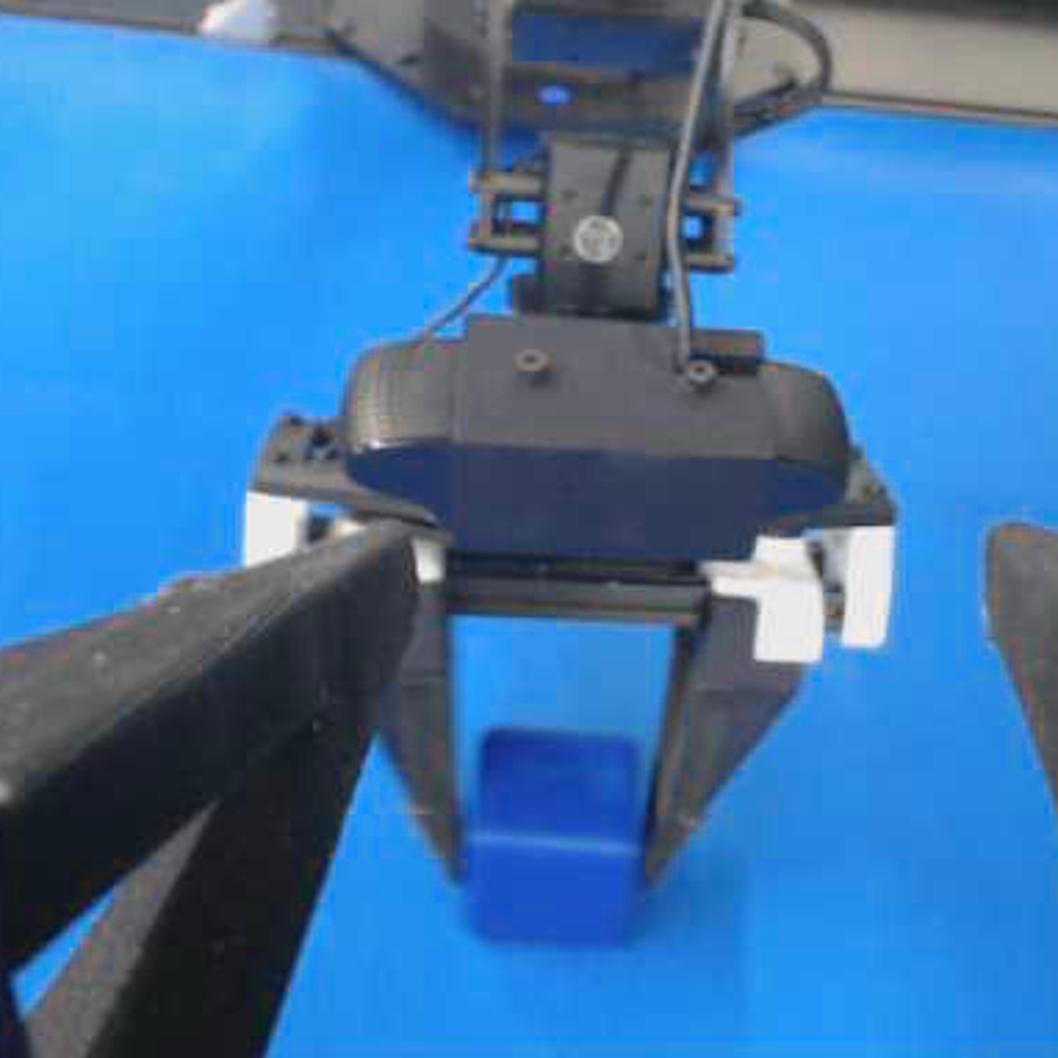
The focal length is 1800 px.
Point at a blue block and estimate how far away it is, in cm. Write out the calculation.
Position in the image: (558, 793)
Endpoints: (549, 943), (560, 732)
Span in pixels = √((560 − 549)² + (943 − 732)²) = 211 px
Physical span ≈ 5.3 cm
Distance from the camera = focal length × physical span / span in pixels = 1800 × 5.3 / 211 = 45.2 cm
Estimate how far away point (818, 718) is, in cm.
52.4
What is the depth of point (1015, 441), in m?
0.631
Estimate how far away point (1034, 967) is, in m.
0.471
